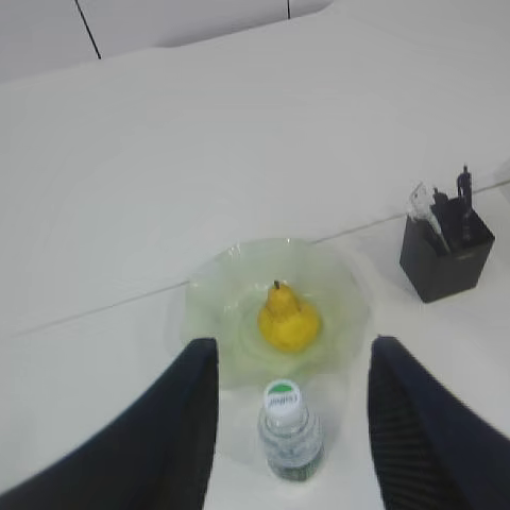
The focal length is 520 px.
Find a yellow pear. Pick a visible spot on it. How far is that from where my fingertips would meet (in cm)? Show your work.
Where the fingertips would meet: at (293, 375), depth ≈ 12.0 cm
Yellow pear: at (288, 321), depth ≈ 59.2 cm
Forward = object depth − fingertip depth = 59.2 − 12.0 = 47.2 cm
Right of the fingertips ≈ 0.4 cm
Down from the fingertips ≈ 6.3 cm
Straight-line distance = √(forward² + right² + down²) = √(47.2² + 0.4² + 6.3²) = 47.6 cm
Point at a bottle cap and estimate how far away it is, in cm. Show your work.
Pixel: (284, 404)
Opposite edges: (264, 402), (302, 402)
Apparent size = 302 − 264 = 38 px
True size ≈ 3.1 cm
Depth = focal length × true size / apparent size = 520 × 3.1 / 38 = 42.4 cm
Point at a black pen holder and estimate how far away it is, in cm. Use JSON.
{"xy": [439, 273], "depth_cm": 61.0}
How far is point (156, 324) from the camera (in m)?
0.68
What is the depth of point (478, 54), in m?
0.98
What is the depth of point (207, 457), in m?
0.11
